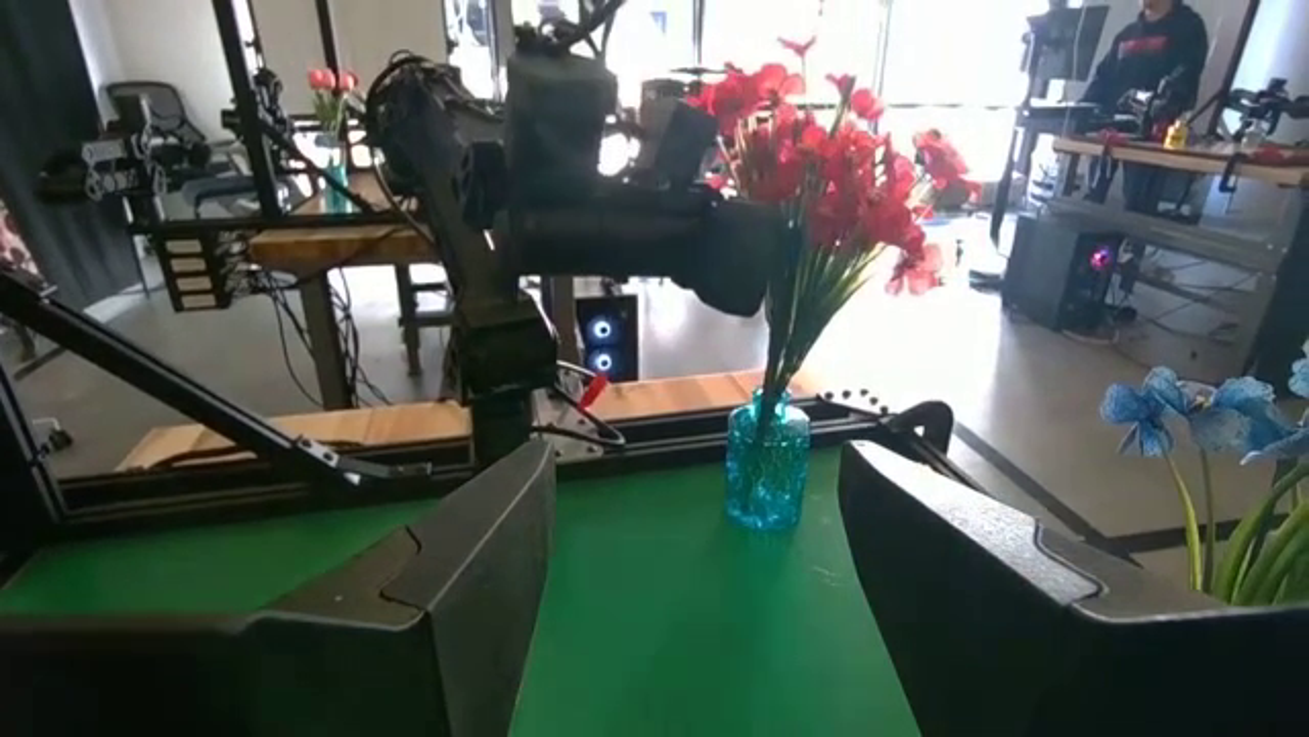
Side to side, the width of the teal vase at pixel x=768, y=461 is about 2.4 inches.
